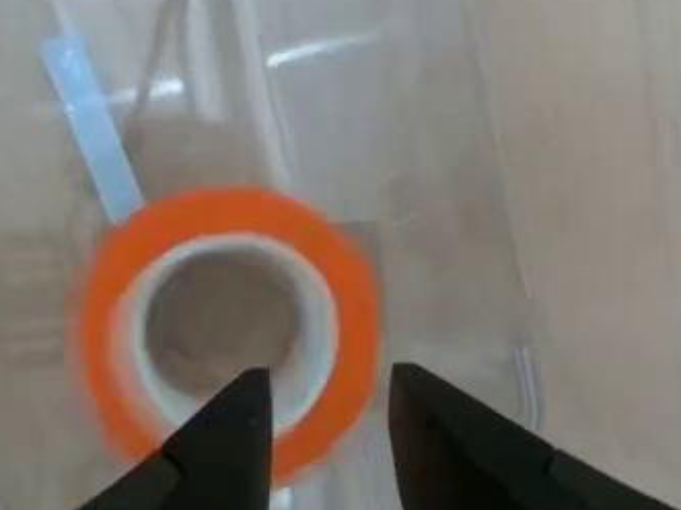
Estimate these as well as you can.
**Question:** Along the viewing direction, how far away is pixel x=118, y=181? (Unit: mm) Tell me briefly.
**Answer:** Pixel x=118, y=181 lies at roughly 154 mm from the camera.

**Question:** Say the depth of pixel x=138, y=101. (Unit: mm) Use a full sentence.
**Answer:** From the look of it, pixel x=138, y=101 is 154 mm from the camera.

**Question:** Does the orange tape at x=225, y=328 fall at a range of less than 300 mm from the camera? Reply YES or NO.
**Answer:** YES.

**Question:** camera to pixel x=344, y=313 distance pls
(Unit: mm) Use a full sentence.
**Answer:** The estimated depth of pixel x=344, y=313 from the camera is 145 mm.

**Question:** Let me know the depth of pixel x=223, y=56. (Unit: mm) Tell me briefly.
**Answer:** The camera is separated from pixel x=223, y=56 by 158 mm.

